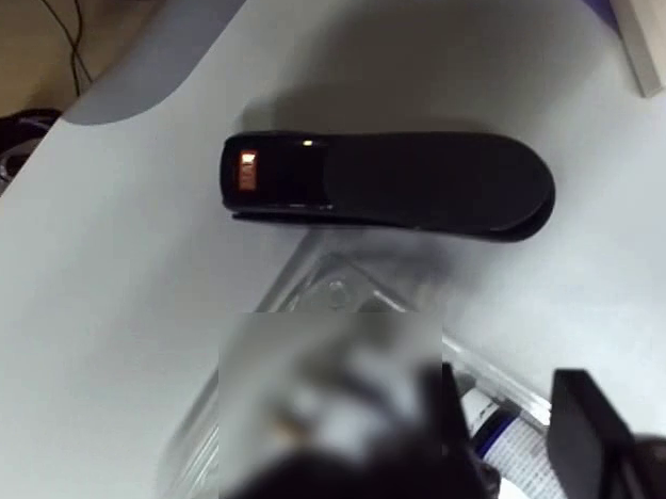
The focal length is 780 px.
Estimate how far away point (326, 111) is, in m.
0.338
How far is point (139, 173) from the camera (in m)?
0.349
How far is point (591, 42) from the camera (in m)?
0.325
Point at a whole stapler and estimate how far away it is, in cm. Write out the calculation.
Position in the image: (389, 183)
Edge pixels: (219, 164), (554, 193)
Apparent size = sqrt((554 - 219)**2 + (193 - 164)**2) = 336 px
Physical size ~ 12.9 cm
Depth = focal length * physical size / apparent size = 780 * 12.9 / 336 = 29.9 cm
